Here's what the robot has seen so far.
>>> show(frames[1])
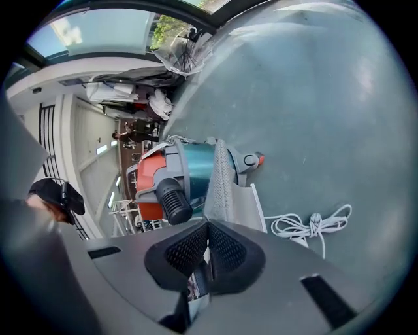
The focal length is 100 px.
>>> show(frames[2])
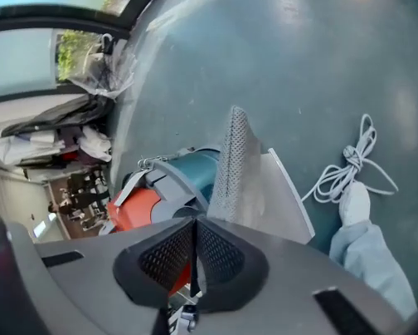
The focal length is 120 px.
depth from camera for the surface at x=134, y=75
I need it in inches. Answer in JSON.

{"result_in": 26.8}

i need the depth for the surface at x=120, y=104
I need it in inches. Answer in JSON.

{"result_in": 34.9}

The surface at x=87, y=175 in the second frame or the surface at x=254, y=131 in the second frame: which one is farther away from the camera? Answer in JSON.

{"result": "surface at x=87, y=175 in the second frame"}

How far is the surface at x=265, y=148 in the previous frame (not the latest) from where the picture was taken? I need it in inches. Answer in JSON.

{"result_in": 14.7}

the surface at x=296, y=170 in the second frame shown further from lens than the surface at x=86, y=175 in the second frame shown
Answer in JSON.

{"result": false}

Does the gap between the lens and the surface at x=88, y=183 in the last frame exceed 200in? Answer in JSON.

{"result": false}

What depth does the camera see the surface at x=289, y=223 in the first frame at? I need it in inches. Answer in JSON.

{"result_in": 11.4}

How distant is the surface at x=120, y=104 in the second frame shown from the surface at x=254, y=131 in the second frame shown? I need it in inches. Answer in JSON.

{"result_in": 45.2}

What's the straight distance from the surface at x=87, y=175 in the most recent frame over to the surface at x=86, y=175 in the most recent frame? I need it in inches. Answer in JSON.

{"result_in": 1.0}

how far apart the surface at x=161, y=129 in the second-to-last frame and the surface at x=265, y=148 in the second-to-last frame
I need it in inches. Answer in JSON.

{"result_in": 92.2}

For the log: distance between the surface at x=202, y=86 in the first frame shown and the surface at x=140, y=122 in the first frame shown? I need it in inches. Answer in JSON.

{"result_in": 134.1}

